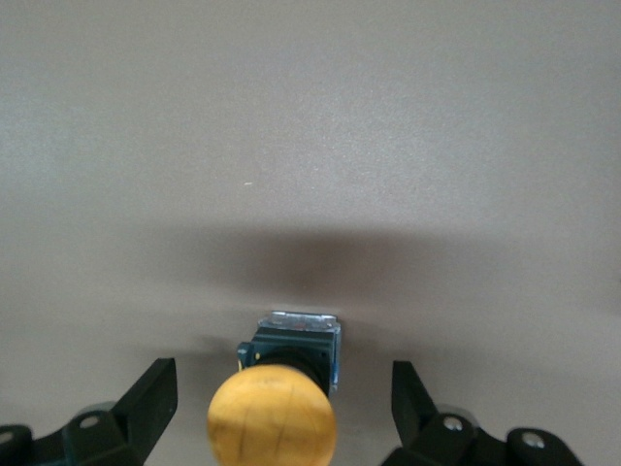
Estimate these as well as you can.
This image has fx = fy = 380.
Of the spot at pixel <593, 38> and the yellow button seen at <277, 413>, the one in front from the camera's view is the yellow button seen at <277, 413>.
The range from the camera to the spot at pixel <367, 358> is 18.3 cm.
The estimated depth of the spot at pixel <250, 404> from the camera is 10.6 cm.
